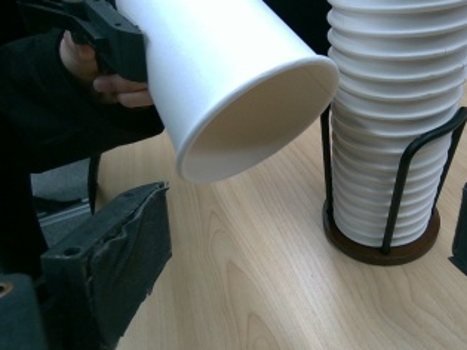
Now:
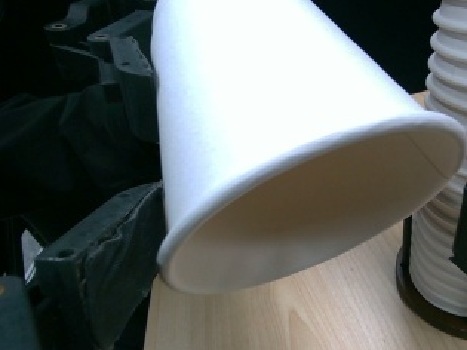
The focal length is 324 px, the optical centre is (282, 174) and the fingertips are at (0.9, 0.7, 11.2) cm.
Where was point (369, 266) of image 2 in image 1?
[300, 216]
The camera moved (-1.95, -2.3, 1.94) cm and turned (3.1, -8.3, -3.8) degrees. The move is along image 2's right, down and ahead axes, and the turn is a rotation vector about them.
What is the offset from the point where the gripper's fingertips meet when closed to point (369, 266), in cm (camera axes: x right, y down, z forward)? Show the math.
Same point in image 1: (300, 216)
Lens distortion: small
Corrected for the turn = (300, 216) rotated by (-3.1, 8.3, 3.8) degrees = (345, 238)
Parallax in y = 238 - 266 = -28 px
Pixels from centre = 238 - 174 = 64 px
Depth = (focal length * move down - pixels from centre * move ahead) / parallax = (324 * (-2.3) - 64 * 1.94) / (-28) = (-745.2 - 124.16) / (-28) = -869.36 / (-28) = 31.0 cm
Right of the camera = (x - centre x) * depth / focal length = (369 - 282) * 31.0 / 324 = 8.3 cm
Down from the camera = (y - centre y) * depth / focal length = (266 - 174) * 31.0 / 324 = 8.8 cm
From the fingertips = (right, down, depth) - fingertips = (8.3, 8.8, 31.0) - (0.9, 0.7, 11.2) = (7.4, 8.1, 19.8) cm
Between the fingers? no
